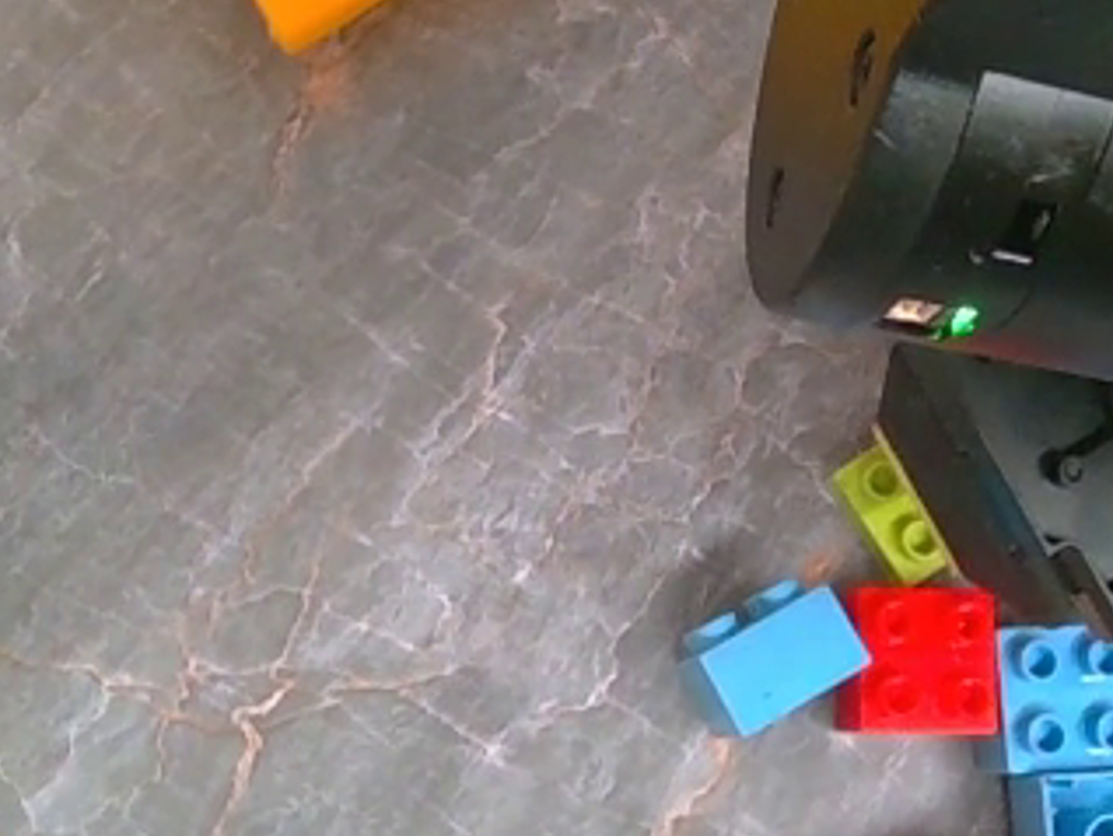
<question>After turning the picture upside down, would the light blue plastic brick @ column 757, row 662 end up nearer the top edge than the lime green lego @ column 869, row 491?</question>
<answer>yes</answer>
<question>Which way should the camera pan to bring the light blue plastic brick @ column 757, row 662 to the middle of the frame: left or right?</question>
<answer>right</answer>
